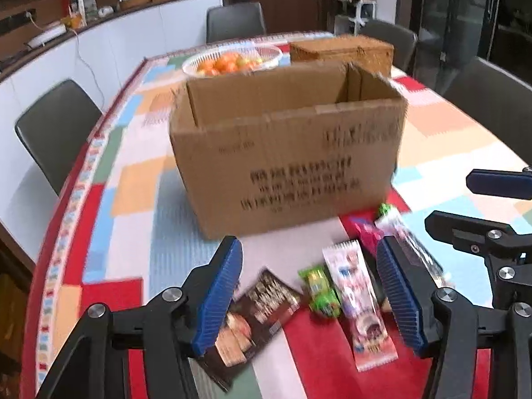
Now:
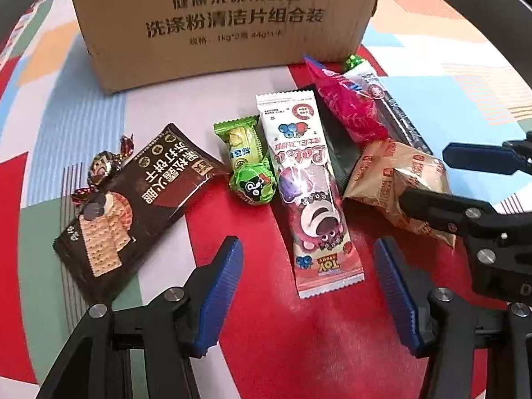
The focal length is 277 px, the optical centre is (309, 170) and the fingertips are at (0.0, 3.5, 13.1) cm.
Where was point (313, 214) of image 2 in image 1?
[364, 320]
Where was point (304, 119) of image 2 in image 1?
[354, 263]
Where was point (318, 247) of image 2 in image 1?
[367, 340]
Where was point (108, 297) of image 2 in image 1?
[234, 378]
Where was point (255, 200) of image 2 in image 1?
[328, 317]
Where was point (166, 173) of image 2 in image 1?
[269, 302]
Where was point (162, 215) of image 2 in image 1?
[270, 328]
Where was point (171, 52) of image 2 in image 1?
[259, 217]
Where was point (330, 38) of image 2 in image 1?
[366, 195]
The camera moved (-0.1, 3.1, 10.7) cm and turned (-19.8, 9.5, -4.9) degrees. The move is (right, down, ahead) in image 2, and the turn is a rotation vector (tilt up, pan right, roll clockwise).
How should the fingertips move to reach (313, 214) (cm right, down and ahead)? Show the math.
In image 1: (364, 320)
Lens distortion: too large to triangulate
Depth by eye ≈ 15.2 cm
Right of the camera = (x − centre x) × depth ÷ focal length = (313 − 309) × 15.2 ÷ 277 = 0.2 cm
Down from the camera = (y − centre y) × depth ÷ focal length = (214 − 170) × 15.2 ÷ 277 = 2.4 cm
From the fingertips = (right, down, depth) − fingertips = (0.2, 2.4, 15.2) − (0.0, 3.5, 13.1) = (0.2, -1.1, 2.1) cm
Is that point where the fingertips would close? no
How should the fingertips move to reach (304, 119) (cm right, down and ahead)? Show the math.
In image 1: (354, 263)
Lens distortion: too large to triangulate
Depth by eye ≈ 17.3 cm
Right of the camera = (x − centre x) × depth ÷ focal length = (304 − 309) × 17.3 ÷ 277 = -0.3 cm
Down from the camera = (y − centre y) × depth ÷ focal length = (119 − 170) × 17.3 ÷ 277 = -3.2 cm
From the fingertips = (right, down, depth) − fingertips = (-0.3, -3.2, 17.3) − (0.0, 3.5, 13.1) = (-0.3, -6.7, 4.2) cm
Is that point where the fingertips would close? no
